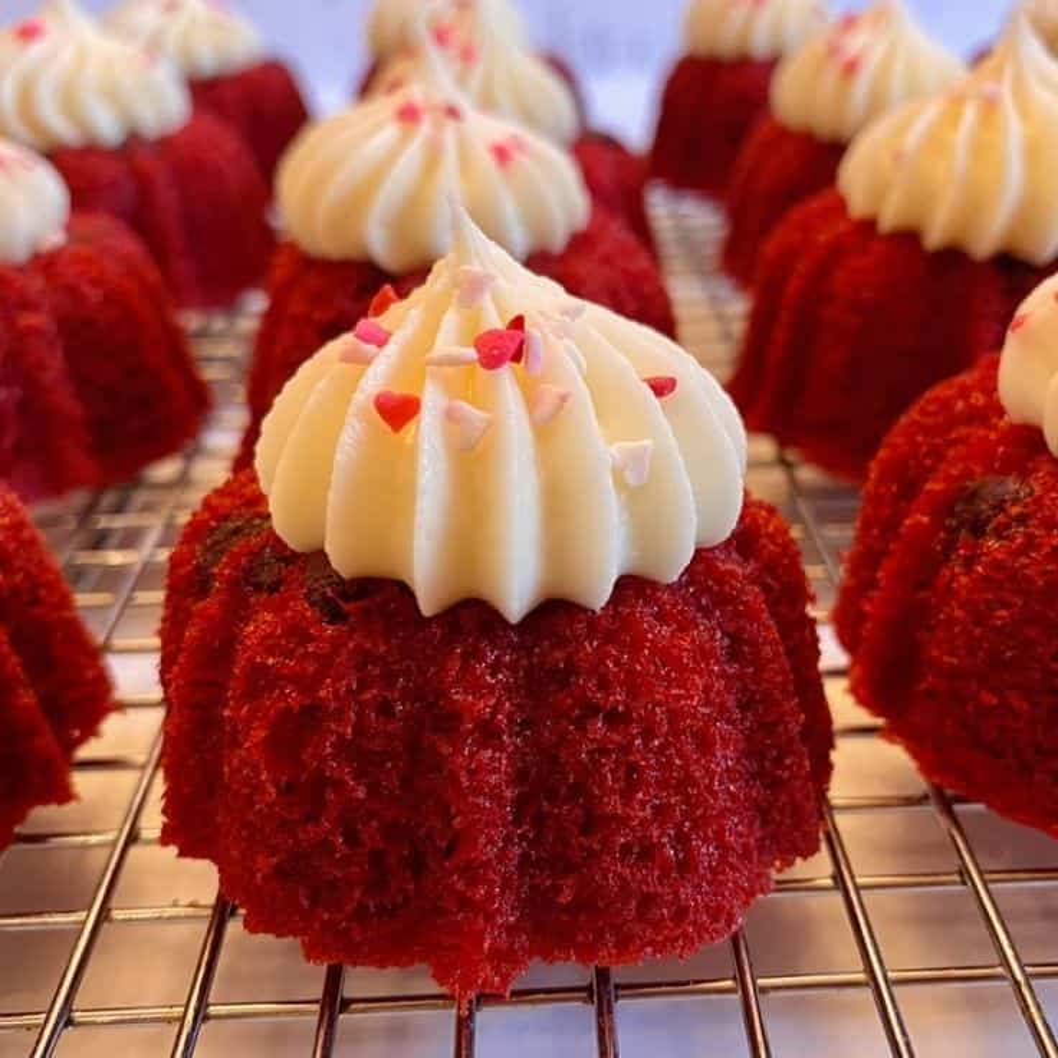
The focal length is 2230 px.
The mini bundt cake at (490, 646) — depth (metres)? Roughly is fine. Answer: Around 0.19 metres.
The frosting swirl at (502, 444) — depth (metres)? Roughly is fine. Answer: Around 0.19 metres.
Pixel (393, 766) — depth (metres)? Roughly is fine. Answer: Around 0.19 metres.
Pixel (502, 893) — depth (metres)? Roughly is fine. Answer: Around 0.19 metres.
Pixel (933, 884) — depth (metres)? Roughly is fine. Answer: Around 0.21 metres.
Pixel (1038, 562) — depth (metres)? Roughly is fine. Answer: Around 0.20 metres.
